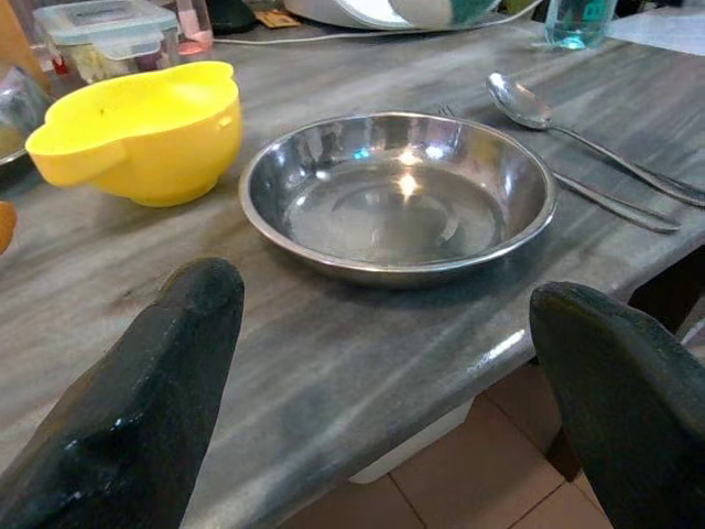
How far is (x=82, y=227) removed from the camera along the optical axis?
25.8 centimetres

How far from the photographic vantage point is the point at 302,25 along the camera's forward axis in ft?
2.00

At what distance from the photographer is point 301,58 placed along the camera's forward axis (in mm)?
492

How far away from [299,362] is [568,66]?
0.43 meters

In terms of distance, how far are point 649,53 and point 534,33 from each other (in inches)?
5.13

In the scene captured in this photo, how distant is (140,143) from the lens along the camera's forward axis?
22.6 centimetres

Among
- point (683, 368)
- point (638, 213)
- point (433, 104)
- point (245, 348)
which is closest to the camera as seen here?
point (683, 368)

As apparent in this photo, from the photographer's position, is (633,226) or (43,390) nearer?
(43,390)

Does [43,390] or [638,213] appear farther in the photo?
[638,213]

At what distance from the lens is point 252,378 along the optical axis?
17.7cm

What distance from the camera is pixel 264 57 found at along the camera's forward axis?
49.9 cm

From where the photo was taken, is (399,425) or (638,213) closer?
(399,425)

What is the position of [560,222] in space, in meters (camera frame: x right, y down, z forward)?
(0.113, -0.023, 0.250)

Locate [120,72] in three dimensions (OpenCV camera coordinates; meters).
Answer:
(-0.218, -0.175, 0.408)

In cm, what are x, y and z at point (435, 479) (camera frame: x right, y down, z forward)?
(14.7, 41.3, 85.0)

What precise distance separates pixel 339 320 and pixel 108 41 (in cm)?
36.4

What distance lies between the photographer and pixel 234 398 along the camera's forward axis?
0.560 feet

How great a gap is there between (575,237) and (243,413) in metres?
0.19

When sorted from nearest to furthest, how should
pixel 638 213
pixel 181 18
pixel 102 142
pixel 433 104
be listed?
pixel 102 142 → pixel 638 213 → pixel 433 104 → pixel 181 18

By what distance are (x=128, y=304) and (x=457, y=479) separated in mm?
807

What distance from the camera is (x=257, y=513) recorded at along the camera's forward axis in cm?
14.2

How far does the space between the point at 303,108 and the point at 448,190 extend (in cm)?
18.0

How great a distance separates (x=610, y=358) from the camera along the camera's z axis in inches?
2.89
